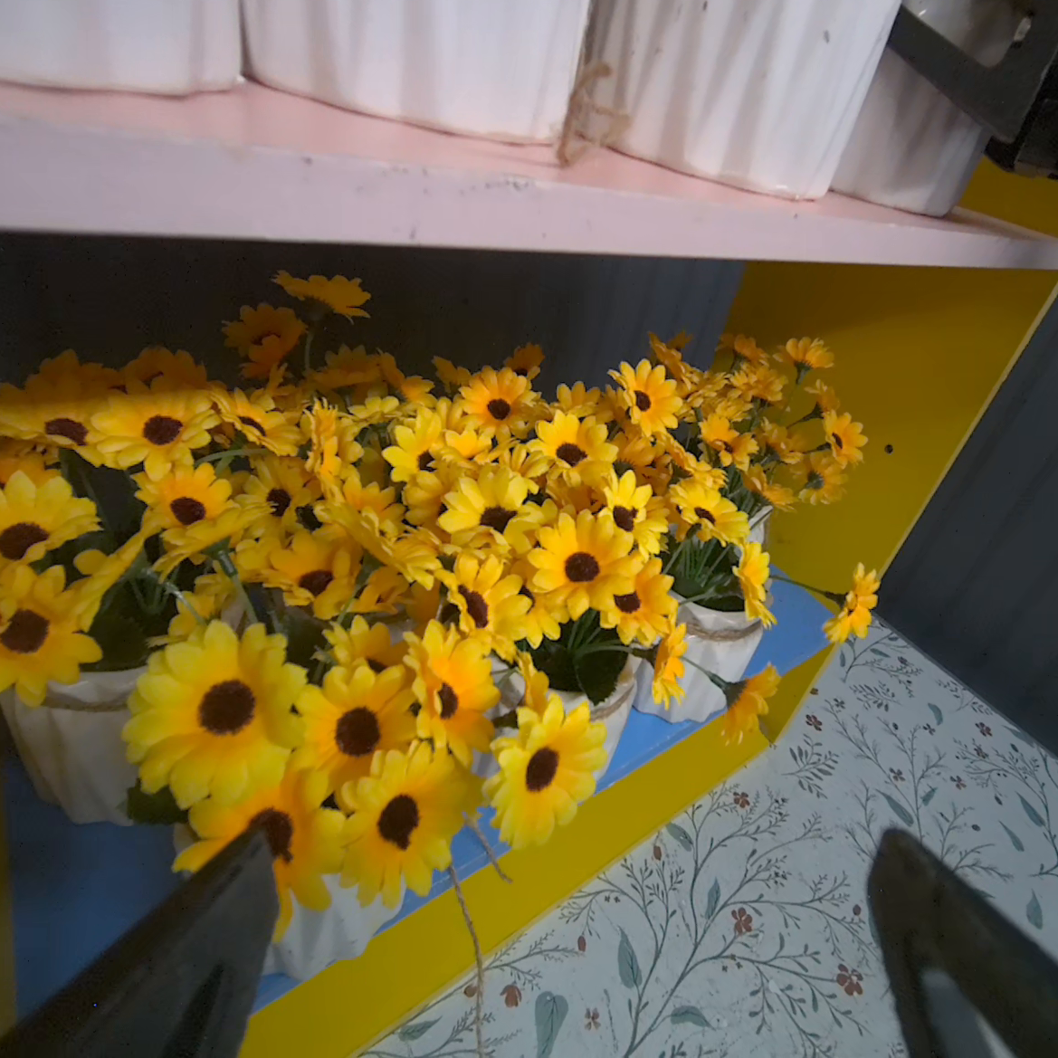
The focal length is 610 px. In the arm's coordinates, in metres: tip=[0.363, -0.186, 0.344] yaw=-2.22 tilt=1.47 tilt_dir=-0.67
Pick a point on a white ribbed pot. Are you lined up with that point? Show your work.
White ribbed pot: at (83, 30)
Spot straight below the gripper: below the picture
Gap right in the picture ~ -0.088 m
Gap up in the picture ~ 0.051 m
Picture right, in the arm's axes = (cos(yaw), sin(yaw)) = (cos(-2.22), sin(-2.22)) = (-0.605, -0.797)
Picture up, in the arm's axes = (-sin(yaw), cos(yaw)) = (0.797, -0.605)
Move = gap right * picture right + gap up * picture up = -0.088 * (-0.605, -0.797) + 0.051 * (0.797, -0.605) = (0.094, 0.039) m
Goal = tip + move = (0.363, -0.186) + (0.094, 0.039) = (0.457, -0.147) m
Length of the move = sqrt(0.094**2 + 0.039**2) = 0.102 m
Lined up (within 0.02 m)? 0.102 >= 0.02, so no
